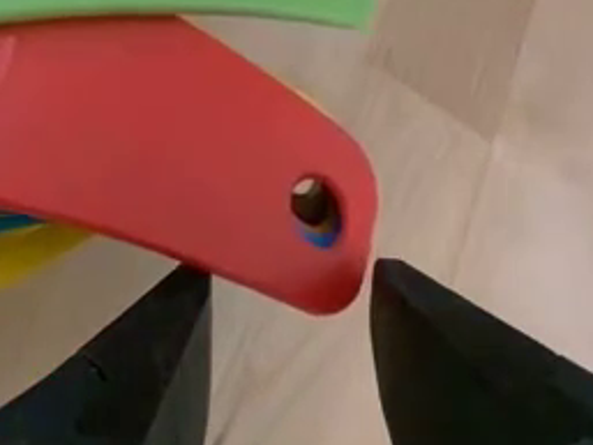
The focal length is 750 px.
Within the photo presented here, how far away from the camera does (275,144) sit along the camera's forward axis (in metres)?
0.10

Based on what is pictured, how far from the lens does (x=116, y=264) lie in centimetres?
16.4

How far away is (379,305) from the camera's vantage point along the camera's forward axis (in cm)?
10.2

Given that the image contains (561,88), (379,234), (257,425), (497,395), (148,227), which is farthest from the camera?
(561,88)

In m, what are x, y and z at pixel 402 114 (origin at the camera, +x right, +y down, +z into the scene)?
(0.029, -0.031, 0.213)

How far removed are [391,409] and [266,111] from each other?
0.140 feet

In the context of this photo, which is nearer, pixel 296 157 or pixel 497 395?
pixel 497 395

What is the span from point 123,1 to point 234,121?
0.071ft

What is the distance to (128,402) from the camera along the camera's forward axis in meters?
0.07

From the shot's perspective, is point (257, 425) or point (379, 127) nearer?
point (257, 425)

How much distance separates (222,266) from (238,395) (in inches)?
3.14

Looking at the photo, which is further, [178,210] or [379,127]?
[379,127]

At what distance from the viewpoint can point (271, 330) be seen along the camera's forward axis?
17.6 centimetres

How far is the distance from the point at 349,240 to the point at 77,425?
0.06 metres

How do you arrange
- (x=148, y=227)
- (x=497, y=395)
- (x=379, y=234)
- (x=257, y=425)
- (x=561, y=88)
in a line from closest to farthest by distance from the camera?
(x=497, y=395)
(x=148, y=227)
(x=257, y=425)
(x=379, y=234)
(x=561, y=88)

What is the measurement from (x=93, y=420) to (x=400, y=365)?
0.04 metres

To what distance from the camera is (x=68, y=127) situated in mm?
87

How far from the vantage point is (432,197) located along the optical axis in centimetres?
20.9

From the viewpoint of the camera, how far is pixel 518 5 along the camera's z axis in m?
0.25

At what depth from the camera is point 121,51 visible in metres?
0.09

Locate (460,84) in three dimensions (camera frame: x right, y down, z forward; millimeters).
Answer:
(48, -41, 226)

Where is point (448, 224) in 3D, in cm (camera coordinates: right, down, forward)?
(4.1, 0.0, 20.9)
